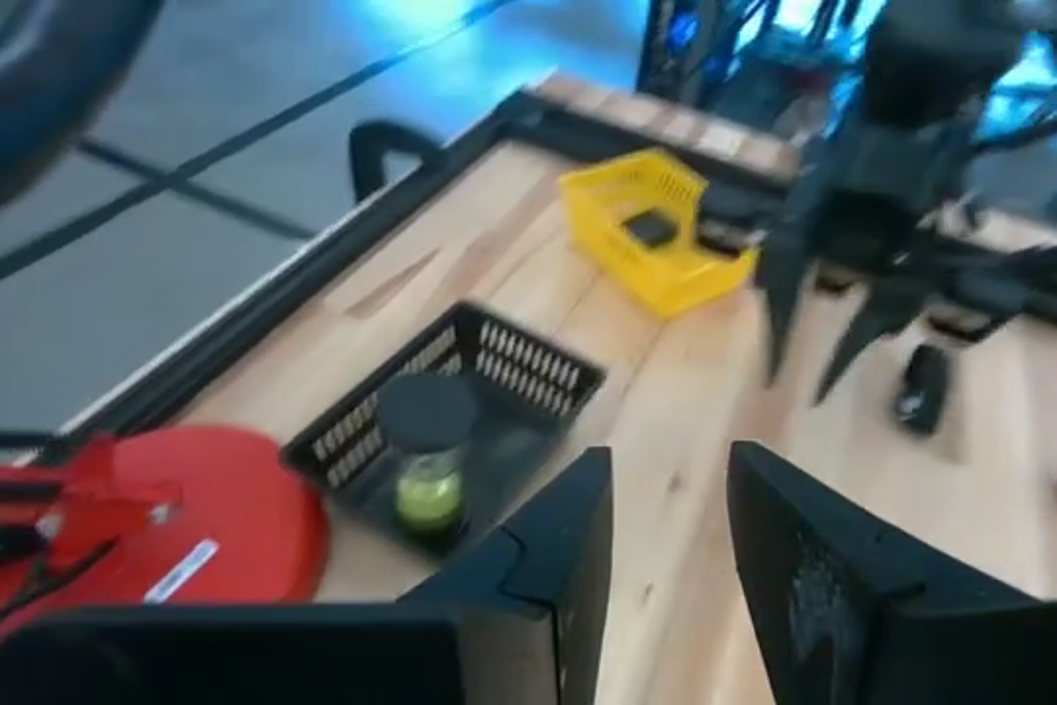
### Width across the black cap @ [429, 408], please.
(a) 7.7 cm (b) 4.5 cm
b

### From the camera's point of view, which is nearer: the yellow bin or the black cap @ [429, 408]?
(a) the black cap (b) the yellow bin
a

